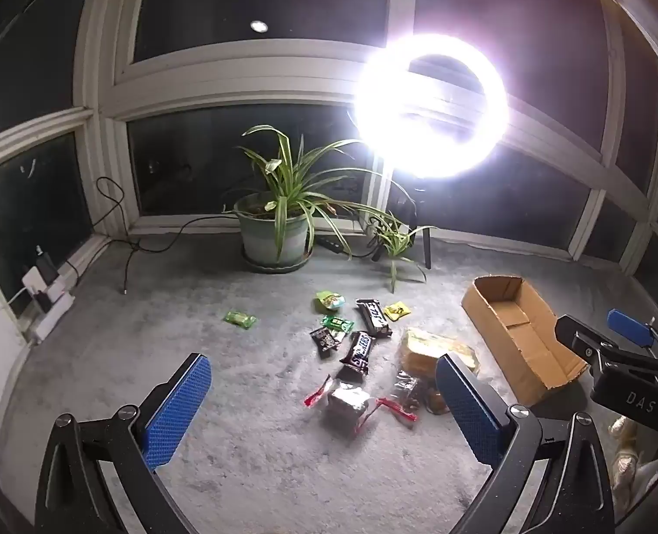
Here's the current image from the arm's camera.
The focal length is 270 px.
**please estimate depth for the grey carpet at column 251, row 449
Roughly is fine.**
24 centimeters

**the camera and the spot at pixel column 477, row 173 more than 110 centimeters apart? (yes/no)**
No

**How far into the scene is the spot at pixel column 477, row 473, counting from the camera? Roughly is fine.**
22 centimeters

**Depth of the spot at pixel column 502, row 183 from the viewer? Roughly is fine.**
64 centimeters

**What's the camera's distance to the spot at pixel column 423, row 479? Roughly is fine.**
22 centimeters

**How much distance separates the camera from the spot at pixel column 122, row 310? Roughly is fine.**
38 centimeters

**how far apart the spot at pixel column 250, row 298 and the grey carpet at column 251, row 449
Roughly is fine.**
26 centimeters

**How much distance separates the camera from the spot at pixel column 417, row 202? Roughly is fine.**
51 centimeters

